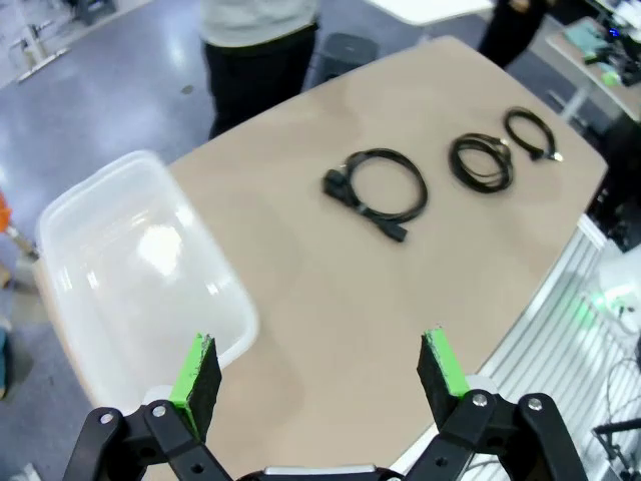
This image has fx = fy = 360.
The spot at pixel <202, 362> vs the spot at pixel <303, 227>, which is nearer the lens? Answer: The spot at pixel <202, 362>.
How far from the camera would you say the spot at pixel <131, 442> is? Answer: 8.9 cm.
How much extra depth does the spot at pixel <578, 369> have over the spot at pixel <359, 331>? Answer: 14.2 cm.
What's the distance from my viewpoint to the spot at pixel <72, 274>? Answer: 45.2 cm.
